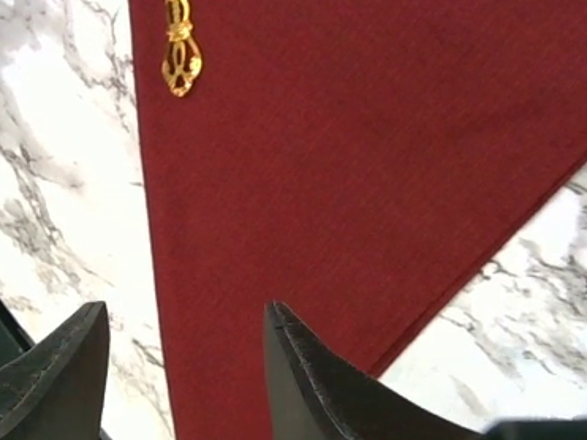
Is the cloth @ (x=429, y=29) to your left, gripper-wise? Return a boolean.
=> false
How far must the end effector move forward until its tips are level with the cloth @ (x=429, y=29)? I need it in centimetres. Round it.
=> 15 centimetres
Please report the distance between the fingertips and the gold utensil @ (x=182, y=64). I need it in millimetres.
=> 211 millimetres
